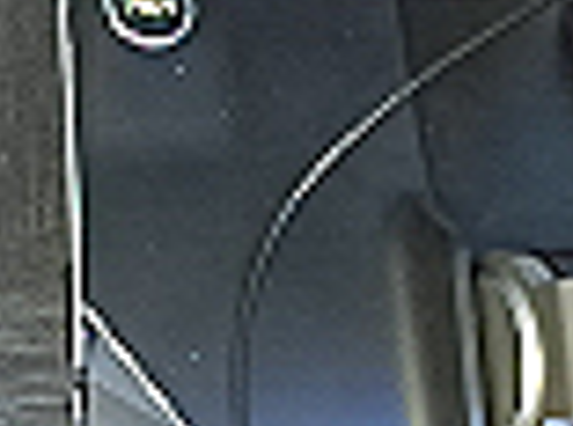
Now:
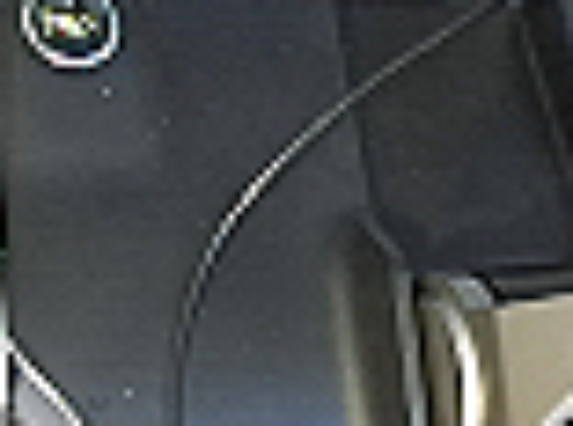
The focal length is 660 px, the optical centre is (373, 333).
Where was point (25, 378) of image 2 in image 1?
[99, 341]
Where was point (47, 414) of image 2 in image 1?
[121, 378]
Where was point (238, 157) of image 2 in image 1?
[305, 137]
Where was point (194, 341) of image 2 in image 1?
[260, 311]
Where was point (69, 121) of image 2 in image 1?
[146, 97]
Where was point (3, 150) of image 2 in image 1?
[84, 125]
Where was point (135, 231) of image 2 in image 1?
[206, 204]
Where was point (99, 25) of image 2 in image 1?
[174, 6]
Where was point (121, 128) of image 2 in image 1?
[193, 106]
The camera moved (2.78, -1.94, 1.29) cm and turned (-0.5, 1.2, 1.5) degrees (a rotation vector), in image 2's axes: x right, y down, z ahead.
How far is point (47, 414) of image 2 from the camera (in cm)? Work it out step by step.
In image 1: (121, 378)
Lens distortion: small
Corrected for the turn = (121, 378) rotated by (0.5, -1.2, -1.5) degrees = (106, 379)
Disparity in x = 106 - 47 = 59 px
Pixels from centre = 106 - 373 = -267 px
Depth = (focal length × move right - pixels from centre × move ahead) / disparity = (660 × 2.78 - (-267) × 1.29) / 59 = (1834.8 - (-344.43)) / 59 = 2179.23 / 59 = 36.9 cm
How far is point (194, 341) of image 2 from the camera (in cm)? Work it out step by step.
In image 1: (260, 311)
Lens distortion: small
Corrected for the turn = (260, 311) rotated by (0.5, -1.2, -1.5) degrees = (245, 308)
Disparity in x = 245 - 194 = 51 px
Pixels from centre = 245 - 373 = -128 px
Depth = (focal length × move right - pixels from centre × move ahead) / disparity = (660 × 2.78 - (-128) × 1.29) / 51 = (1834.8 - (-165.12)) / 51 = 1999.92 / 51 = 39.2 cm
